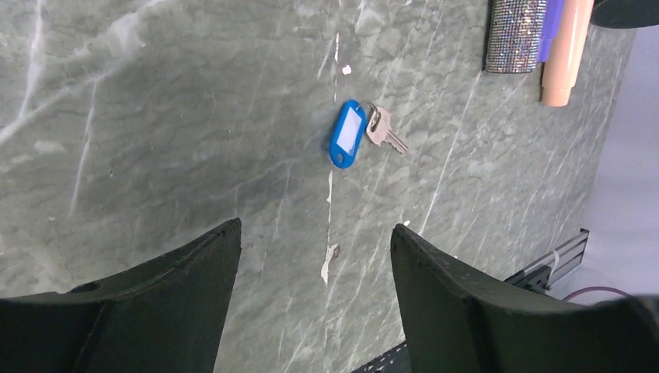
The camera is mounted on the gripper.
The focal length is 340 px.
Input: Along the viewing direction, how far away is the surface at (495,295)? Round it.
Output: 7 cm
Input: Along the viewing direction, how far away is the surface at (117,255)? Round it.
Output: 16 cm
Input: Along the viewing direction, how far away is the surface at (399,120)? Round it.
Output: 25 cm
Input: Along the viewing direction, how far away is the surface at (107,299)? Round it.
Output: 6 cm
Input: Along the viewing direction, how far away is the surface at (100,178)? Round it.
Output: 15 cm
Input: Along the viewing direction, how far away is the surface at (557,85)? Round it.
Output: 36 cm
